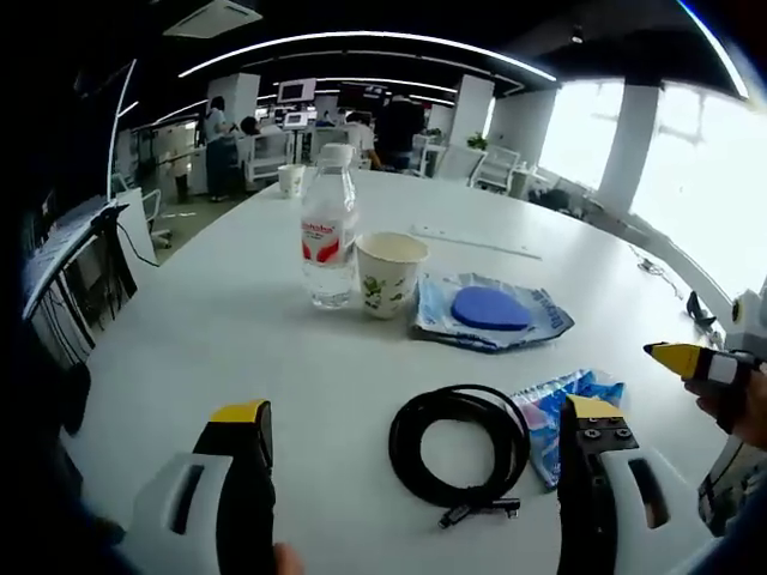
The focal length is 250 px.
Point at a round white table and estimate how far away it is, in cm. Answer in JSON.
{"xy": [216, 337], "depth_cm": 21.7}
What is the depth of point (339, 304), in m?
0.287
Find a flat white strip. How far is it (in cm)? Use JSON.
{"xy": [472, 241], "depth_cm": 50.4}
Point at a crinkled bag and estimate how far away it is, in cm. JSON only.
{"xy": [545, 318], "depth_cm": 30.9}
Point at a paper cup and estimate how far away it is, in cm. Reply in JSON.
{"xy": [390, 274], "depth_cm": 24.2}
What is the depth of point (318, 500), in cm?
12.7
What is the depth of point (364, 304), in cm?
28.3
